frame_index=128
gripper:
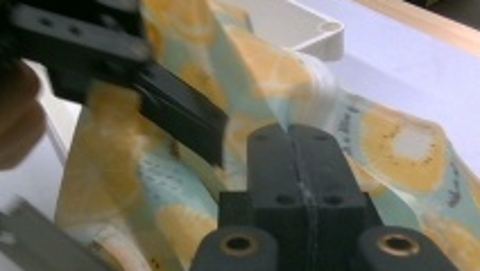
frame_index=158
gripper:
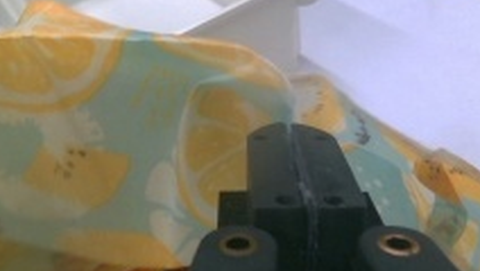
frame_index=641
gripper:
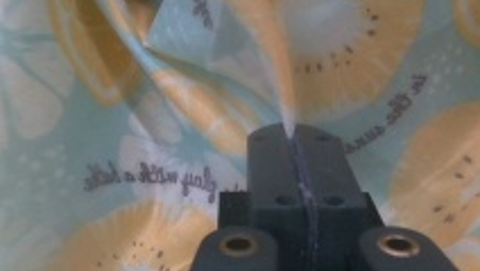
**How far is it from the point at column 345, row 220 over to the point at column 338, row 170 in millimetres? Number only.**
12

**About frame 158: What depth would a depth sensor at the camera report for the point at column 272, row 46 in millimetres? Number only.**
339

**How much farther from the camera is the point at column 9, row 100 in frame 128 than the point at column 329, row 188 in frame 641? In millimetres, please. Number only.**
111

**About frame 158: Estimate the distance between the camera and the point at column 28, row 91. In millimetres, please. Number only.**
138

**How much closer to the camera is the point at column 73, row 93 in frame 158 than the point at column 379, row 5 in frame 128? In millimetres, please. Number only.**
426

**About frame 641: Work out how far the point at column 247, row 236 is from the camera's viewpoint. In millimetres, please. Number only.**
72

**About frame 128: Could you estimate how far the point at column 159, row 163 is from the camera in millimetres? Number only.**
175

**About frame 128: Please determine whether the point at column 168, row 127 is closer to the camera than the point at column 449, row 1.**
Yes

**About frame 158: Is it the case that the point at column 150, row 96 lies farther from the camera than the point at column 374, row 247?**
Yes

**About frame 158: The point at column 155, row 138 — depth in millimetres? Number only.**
144

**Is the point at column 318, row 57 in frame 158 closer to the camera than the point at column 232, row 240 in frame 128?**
No

